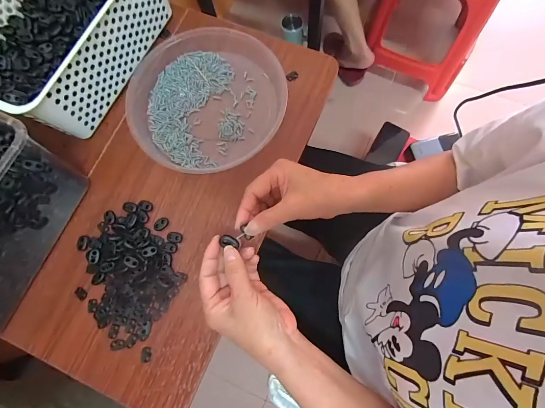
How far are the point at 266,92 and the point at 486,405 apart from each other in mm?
449

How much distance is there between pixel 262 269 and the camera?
46.0cm

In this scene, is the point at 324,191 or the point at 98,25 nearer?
the point at 324,191

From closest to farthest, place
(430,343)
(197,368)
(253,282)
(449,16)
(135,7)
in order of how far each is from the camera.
1. (430,343)
2. (253,282)
3. (197,368)
4. (135,7)
5. (449,16)

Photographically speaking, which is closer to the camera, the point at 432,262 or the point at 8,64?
the point at 432,262

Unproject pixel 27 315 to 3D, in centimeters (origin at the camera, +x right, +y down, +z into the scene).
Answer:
(-34.7, 15.8, 43.3)

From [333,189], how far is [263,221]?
8.1cm

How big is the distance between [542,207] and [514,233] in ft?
0.09

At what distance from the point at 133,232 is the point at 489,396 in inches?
16.62

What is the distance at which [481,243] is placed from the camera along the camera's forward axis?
212 millimetres

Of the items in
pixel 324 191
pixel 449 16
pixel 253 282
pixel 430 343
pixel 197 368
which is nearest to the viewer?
pixel 430 343

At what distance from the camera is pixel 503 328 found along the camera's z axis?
183 millimetres

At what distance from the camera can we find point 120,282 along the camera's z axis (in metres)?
0.42

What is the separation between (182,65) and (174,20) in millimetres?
108

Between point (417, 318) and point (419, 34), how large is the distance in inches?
47.25

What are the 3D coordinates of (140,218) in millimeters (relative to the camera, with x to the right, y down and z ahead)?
(-190, 22, 436)

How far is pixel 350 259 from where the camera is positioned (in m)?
0.46

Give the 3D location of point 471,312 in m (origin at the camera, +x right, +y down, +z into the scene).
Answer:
(0.144, 0.079, 0.207)

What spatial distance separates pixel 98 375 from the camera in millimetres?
392

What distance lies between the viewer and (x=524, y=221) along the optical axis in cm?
19.8

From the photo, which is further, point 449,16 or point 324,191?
point 449,16

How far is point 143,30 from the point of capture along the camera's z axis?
0.48 metres

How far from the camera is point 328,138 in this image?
1.10 m
